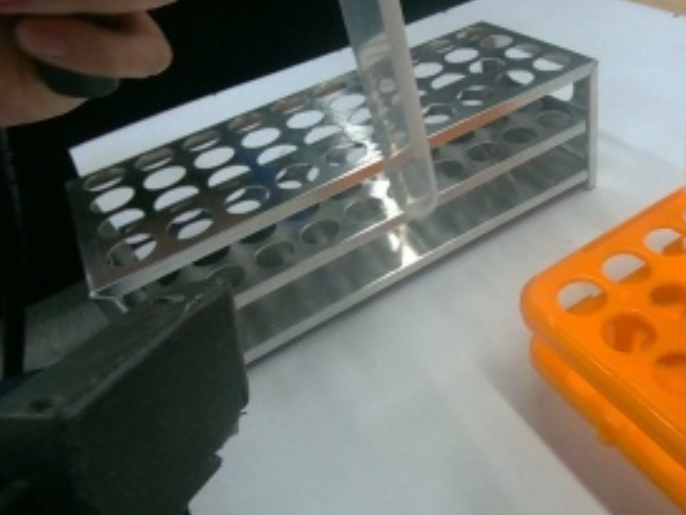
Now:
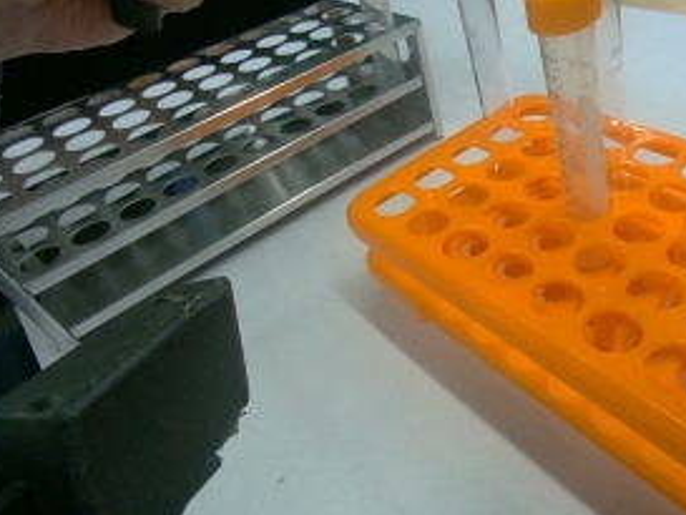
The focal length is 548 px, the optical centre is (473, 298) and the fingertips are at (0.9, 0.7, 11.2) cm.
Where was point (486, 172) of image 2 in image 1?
[680, 260]
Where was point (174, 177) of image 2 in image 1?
[314, 220]
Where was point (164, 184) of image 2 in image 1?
[303, 227]
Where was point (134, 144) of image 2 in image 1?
[281, 189]
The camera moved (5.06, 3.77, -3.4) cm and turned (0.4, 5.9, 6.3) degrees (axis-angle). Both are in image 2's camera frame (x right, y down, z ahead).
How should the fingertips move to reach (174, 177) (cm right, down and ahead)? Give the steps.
Match in image 1: (314, 220)
Lens distortion: small
Without the rotation = (314, 220) rotated by (-0.4, -5.9, -6.3) degrees = (243, 243)
Shift in x = 243 - 174 = 69 px
Pixels from centre = 243 - 473 = -230 px
Depth = (focal length * move right - pixels from centre * move ahead) / shift = (548 * 5.06 - (-230) * (-3.4)) / 69 = (2772.88 - 782) / 69 = 1990.88 / 69 = 28.9 cm
Right of the camera ~ -16.0 cm
Down from the camera ~ -6.4 cm
Offset = (right, down, depth) - fingertips = (-16.0, -6.4, 28.9) - (0.9, 0.7, 11.2) = (-16.9, -7.1, 17.7) cm
Between the fingers? no
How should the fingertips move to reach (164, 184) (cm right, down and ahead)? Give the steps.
Match in image 1: (303, 227)
Lens distortion: small
Without the rotation = (303, 227) rotated by (-0.4, -5.9, -6.3) degrees = (232, 251)
Shift in x = 232 - 164 = 68 px
Pixels from centre = 232 - 473 = -241 px
Depth = (focal length * move right - pixels from centre * move ahead) / shift = (548 * 5.06 - (-241) * (-3.4)) / 68 = (2772.88 - 819.4) / 68 = 1953.48 / 68 = 28.7 cm
Right of the camera = (x - centre x) * depth / focal length = (164 - 473) * 28.7 / 548 = -16.2 cm
Down from the camera = (y - centre y) * depth / focal length = (184 - 298) * 28.7 / 548 = -6.0 cm
Offset = (right, down, depth) - fingertips = (-16.2, -6.0, 28.7) - (0.9, 0.7, 11.2) = (-17.1, -6.7, 17.5) cm
Between the fingers? no
